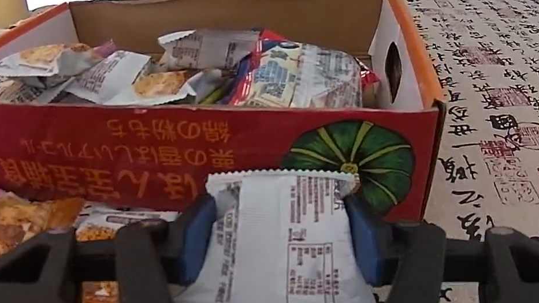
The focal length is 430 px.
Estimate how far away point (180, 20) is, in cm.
40.2
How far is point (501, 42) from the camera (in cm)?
43.1
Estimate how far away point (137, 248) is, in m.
0.08
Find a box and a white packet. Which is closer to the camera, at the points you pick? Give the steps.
Box: at (152, 158), depth ≈ 19.3 cm
White packet: at (190, 48), depth ≈ 27.0 cm
Depths: 19.3 < 27.0
Answer: box
